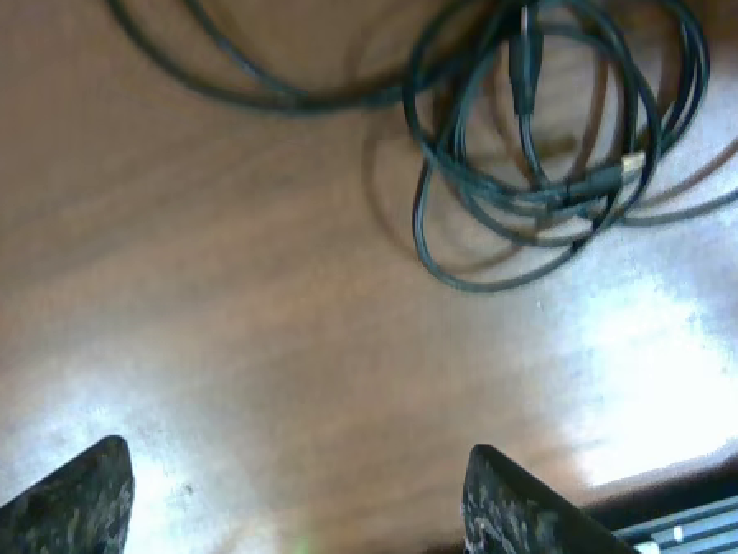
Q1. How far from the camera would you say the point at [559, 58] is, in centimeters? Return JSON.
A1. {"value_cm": 29.3}

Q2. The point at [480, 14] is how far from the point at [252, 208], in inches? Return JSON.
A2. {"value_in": 6.1}

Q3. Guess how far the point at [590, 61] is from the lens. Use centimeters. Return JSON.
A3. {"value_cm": 29.6}

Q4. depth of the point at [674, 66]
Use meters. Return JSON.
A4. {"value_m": 0.303}

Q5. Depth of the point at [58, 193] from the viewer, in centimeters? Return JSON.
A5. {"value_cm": 27.8}

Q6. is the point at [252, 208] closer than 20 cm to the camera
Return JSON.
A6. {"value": false}

